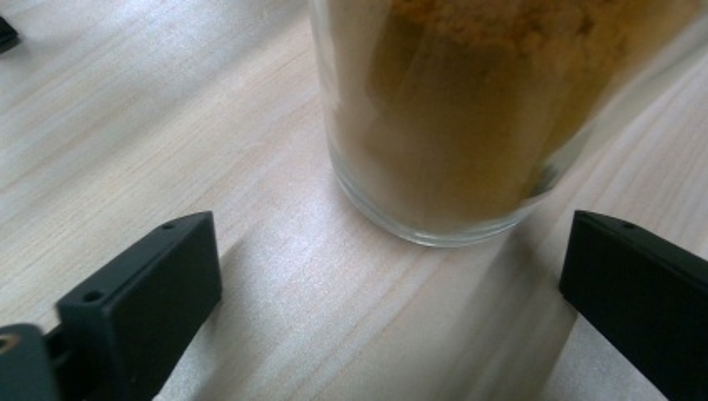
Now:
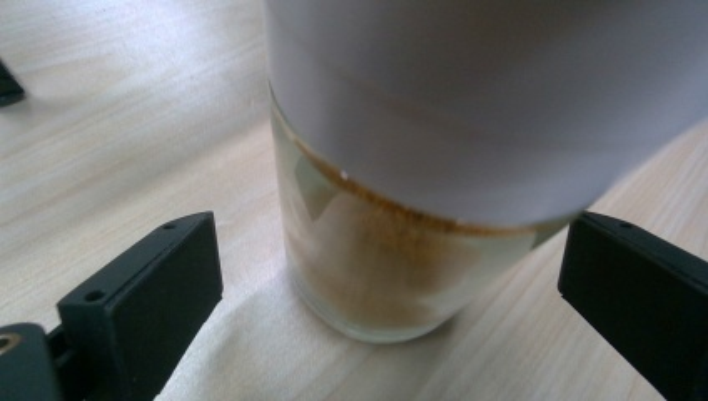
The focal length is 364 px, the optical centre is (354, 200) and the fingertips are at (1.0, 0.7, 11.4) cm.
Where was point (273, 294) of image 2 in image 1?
[322, 213]
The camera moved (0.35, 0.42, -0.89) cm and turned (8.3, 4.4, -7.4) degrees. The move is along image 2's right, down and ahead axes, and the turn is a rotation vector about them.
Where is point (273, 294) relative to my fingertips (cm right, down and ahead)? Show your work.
Match in image 1: (322, 213)
Lens distortion: too large to triangulate
Depth ≈ 13.9 cm
Right of the camera = (x - centre x) × depth / focal length = (273 - 354) × 13.9 / 364 = -3.1 cm
Down from the camera = (y - centre y) × depth / focal length = (294 - 200) × 13.9 / 364 = 3.6 cm
From the fingertips = (right, down, depth) - fingertips = (-3.1, 3.6, 13.9) - (1.0, 0.7, 11.4) = (-4.1, 2.9, 2.5) cm
Would the fingertips close on that exact spot? no
